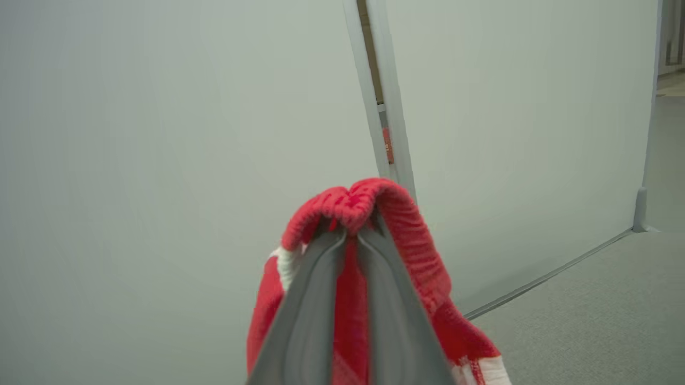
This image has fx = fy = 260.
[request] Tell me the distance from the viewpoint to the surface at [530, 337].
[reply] approximately 42.7 cm
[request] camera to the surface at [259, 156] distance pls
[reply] approximately 54.1 cm
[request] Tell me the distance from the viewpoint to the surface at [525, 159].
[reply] approximately 68.3 cm
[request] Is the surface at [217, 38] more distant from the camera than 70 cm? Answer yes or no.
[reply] no
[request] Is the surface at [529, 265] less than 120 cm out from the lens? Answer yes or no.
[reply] yes
